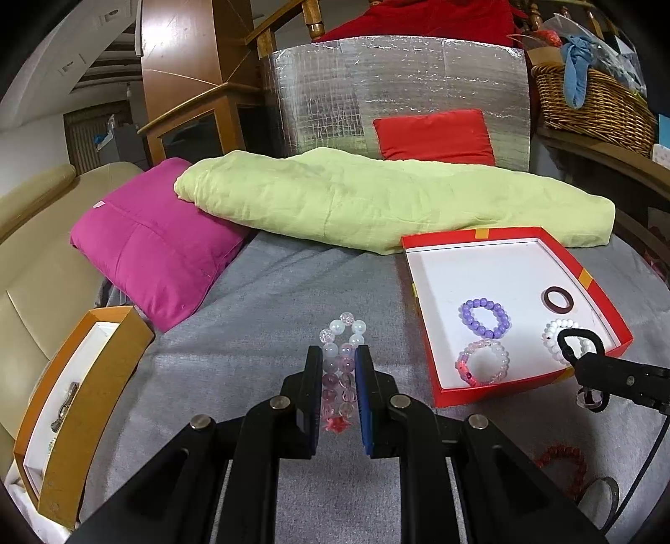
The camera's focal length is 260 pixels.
<question>Which one's further back, the spot at <349, 213> or the spot at <164, 370>? Answer in JSON.</question>
<answer>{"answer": "spot at <349, 213>"}</answer>
<question>farther from camera: the spot at <319, 270> than the spot at <384, 452>? Answer in JSON.</question>
<answer>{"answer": true}</answer>
<question>Need to know if the spot at <287, 83> is further from the camera than the spot at <462, 248>. Answer in JSON.</question>
<answer>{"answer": true}</answer>
<question>Tell me the distance between the spot at <462, 248> and the spot at <384, 452>. [meters] Answer in JSON.</question>
<answer>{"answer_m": 0.371}</answer>
<question>Let me check the distance from the spot at <203, 269> to the spot at <164, 370>. [meters] Answer in JSON.</question>
<answer>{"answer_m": 0.187}</answer>
<question>Let me know the depth of the spot at <203, 269>. [meters] Answer in JSON.</question>
<answer>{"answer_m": 0.390}</answer>
<question>Distance from the spot at <349, 213> to the spot at <287, 83>? [meters] Answer in JSON.</question>
<answer>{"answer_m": 0.772}</answer>
